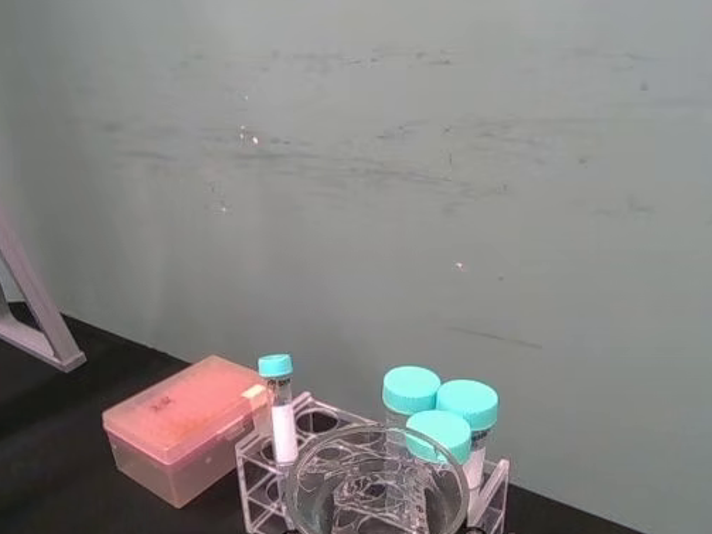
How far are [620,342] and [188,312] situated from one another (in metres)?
0.737

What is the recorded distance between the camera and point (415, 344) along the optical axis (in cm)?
77.0

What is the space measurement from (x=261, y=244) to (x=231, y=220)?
6.8 centimetres

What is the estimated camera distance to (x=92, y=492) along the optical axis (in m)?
0.411

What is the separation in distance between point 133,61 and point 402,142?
0.501 metres

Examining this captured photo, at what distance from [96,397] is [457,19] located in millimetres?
539

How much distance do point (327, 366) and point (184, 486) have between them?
0.492 m

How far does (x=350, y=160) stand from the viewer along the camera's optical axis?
73.5cm

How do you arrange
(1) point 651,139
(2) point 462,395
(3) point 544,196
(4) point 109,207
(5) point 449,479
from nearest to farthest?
(5) point 449,479
(2) point 462,395
(1) point 651,139
(3) point 544,196
(4) point 109,207

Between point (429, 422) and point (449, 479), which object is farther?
point (429, 422)

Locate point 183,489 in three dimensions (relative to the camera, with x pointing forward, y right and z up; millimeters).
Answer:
(390, -125, -161)

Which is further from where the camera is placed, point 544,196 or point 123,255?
point 123,255

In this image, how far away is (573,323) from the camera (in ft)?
2.100

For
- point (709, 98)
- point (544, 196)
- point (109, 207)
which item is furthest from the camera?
point (109, 207)

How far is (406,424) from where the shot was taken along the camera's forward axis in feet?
0.942

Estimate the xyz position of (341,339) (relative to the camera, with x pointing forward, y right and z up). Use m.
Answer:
(0.843, -0.022, -0.110)

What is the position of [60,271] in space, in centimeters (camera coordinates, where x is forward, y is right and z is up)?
(125.9, -68.3, -1.0)

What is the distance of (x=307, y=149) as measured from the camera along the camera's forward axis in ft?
2.516

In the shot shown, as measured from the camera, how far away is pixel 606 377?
2.096 ft

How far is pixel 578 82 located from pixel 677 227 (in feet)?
0.564

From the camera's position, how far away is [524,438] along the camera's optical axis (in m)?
0.721

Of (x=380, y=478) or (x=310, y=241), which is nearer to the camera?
(x=380, y=478)

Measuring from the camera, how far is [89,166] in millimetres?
1059
